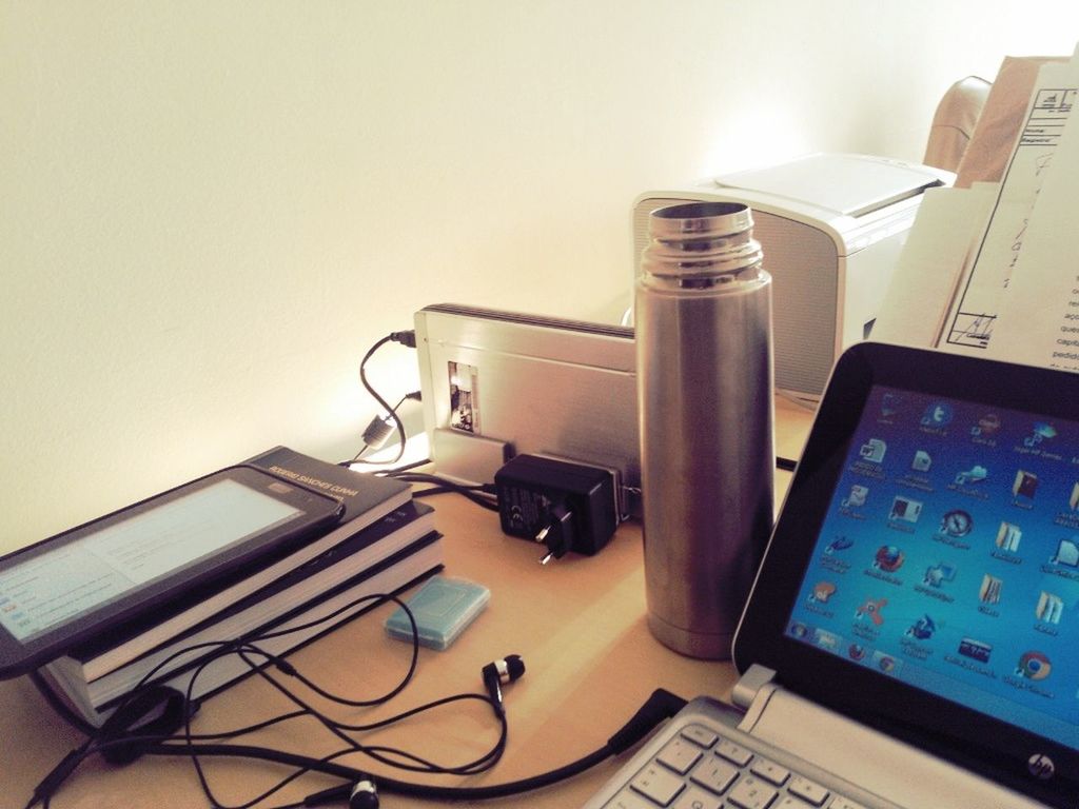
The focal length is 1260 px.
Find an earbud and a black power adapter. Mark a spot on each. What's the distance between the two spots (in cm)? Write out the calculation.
Earbud: pixel (502, 677), depth ≈ 57.1 cm
Black power adapter: pixel (557, 504), depth ≈ 66.2 cm
Offset across the image ≈ 7.6 cm
Depth offset = 66.2 − 57.1 = 9.1 cm
Total distance = √(offset across the image² + depth offset²) = √(7.6² + 9.1²) = 11.9 cm
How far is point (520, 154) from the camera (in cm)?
90.5
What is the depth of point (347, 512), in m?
0.629
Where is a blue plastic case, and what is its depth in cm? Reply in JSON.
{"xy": [439, 612], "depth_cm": 61.4}
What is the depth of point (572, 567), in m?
0.661
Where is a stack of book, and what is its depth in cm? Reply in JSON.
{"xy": [265, 592], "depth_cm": 59.2}
